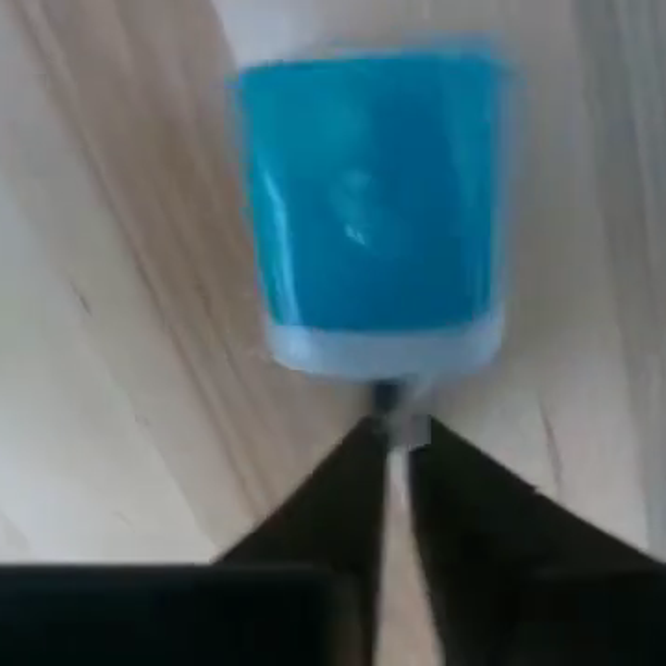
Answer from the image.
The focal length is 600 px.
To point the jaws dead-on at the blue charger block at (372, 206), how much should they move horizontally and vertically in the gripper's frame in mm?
Roughly 7 millimetres left and 45 millimetres up.
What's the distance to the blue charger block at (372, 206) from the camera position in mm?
That's 76 millimetres.
